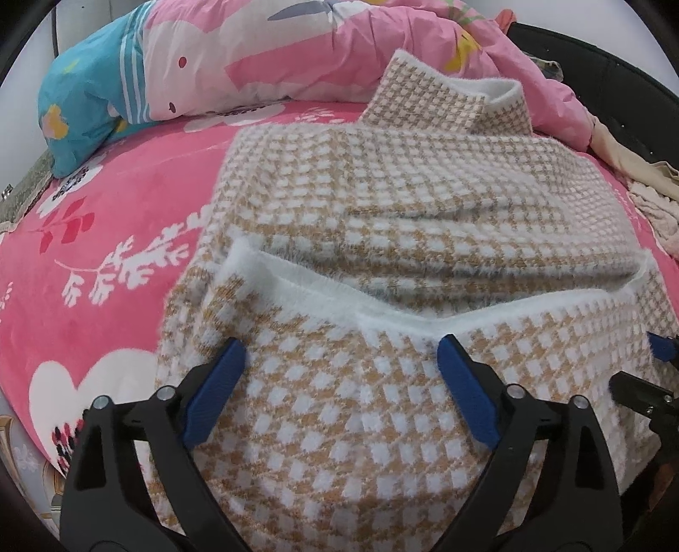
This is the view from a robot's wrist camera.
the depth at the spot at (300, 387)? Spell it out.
Ninety-eight millimetres.
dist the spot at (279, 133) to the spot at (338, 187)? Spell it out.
Seventy-nine millimetres.
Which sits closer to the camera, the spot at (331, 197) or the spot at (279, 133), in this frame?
The spot at (331, 197).
